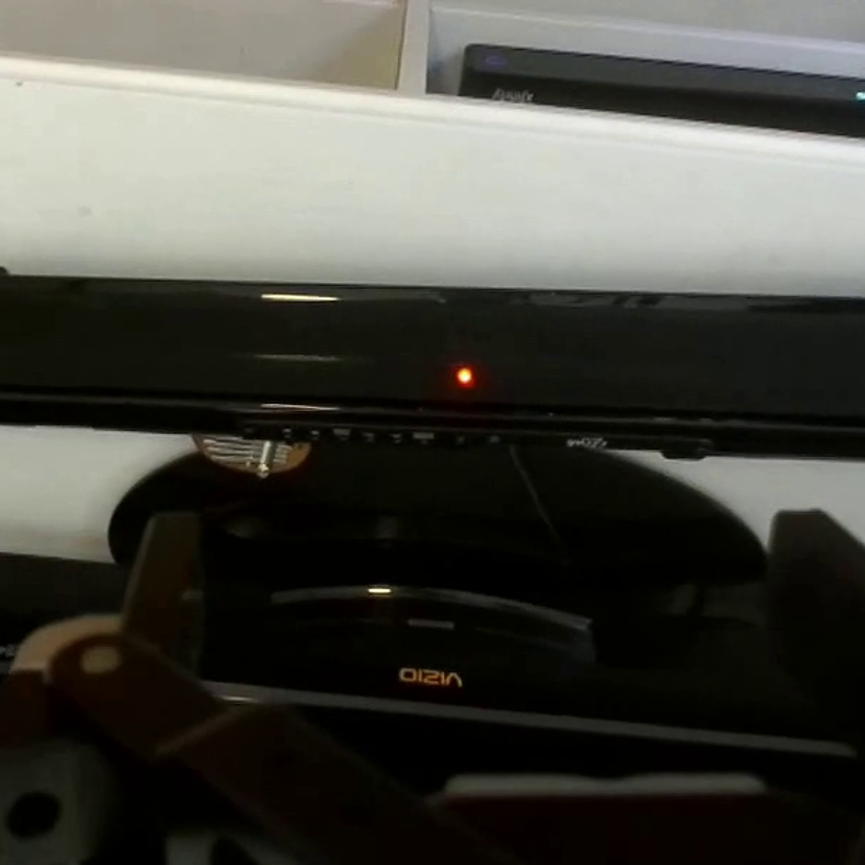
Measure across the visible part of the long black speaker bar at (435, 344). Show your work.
True size ≈ 7.5 cm
Edge pixels: (432, 442), (437, 287)
Apparent size = √((437 - 432)² + (442 - 287)²) = 155 px
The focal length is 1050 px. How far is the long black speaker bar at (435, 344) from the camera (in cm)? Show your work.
Distance = focal length · true size / apparent size = 1050 · 7.5 / 155 = 50.8 cm
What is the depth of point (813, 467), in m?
0.575
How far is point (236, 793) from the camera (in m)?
0.086
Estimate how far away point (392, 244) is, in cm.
52.9
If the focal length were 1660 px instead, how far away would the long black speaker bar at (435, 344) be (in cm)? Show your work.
Distance = focal length · true size / apparent size = 1660 · 7.5 / 155 = 80.3 cm
